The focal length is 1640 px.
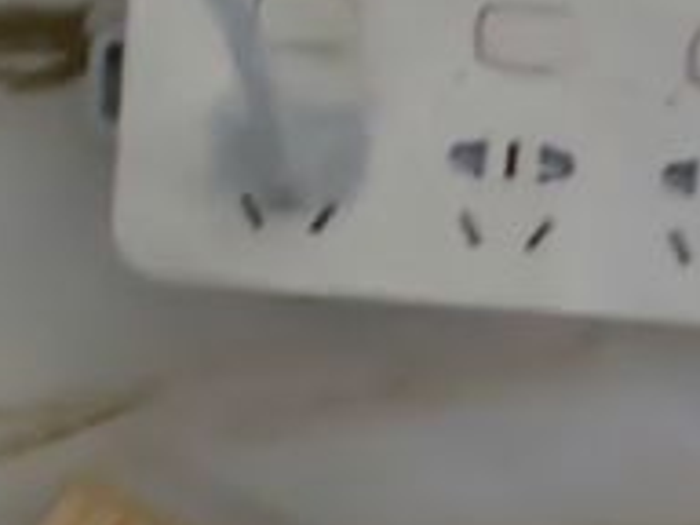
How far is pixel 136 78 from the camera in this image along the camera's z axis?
0.32 meters

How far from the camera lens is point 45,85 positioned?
342mm

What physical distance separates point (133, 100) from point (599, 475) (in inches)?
5.17

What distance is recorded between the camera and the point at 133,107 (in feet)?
1.05

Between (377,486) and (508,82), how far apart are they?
98 millimetres

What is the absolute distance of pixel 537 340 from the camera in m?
0.35

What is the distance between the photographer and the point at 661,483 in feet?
1.19

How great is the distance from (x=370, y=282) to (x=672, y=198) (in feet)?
0.20

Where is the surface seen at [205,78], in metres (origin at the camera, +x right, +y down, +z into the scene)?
(-0.027, -0.035, 0.316)

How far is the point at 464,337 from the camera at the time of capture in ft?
1.17

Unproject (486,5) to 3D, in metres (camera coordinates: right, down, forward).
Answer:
(0.026, -0.049, 0.312)

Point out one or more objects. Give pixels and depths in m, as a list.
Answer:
- white plug (257, 173): 0.322 m
- socket (654, 180): 0.320 m

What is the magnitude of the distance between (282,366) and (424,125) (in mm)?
68

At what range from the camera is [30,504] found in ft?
1.18

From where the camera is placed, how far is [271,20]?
1.025 ft
